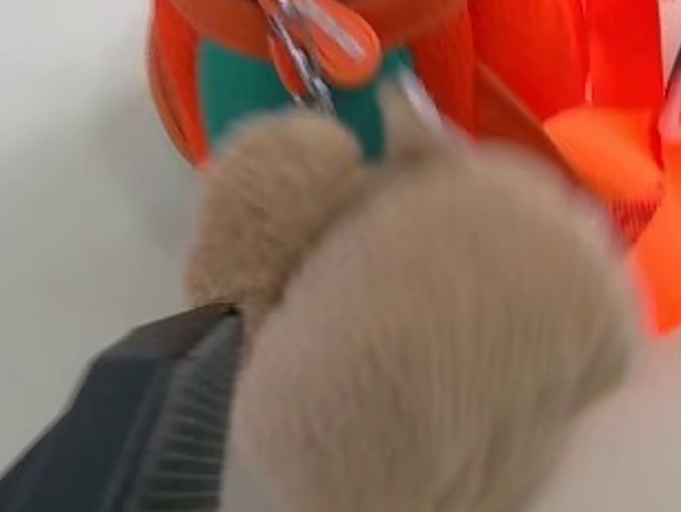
(1) How far apart are the spot at [430, 370] and the spot at pixel [334, 306] in real space, point to point?
Solution: 16 millimetres.
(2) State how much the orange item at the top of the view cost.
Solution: I can't tell its price from the photo.
(3) Hey, which is nearer the camera, the spot at pixel [219, 308] or the spot at pixel [303, 212]?
Solution: The spot at pixel [219, 308].
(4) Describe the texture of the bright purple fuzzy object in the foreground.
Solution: It's tan, not purple, and looks soft.
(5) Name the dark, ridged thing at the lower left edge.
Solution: Probably a gripper finger
(6) I'd like to know how much farther the spot at [430, 370] is than the spot at pixel [223, 323] from where the camera is.
Solution: 24 millimetres.
(7) How far away from the viewer does the spot at pixel [252, 268] sit?
Solution: 132 millimetres.
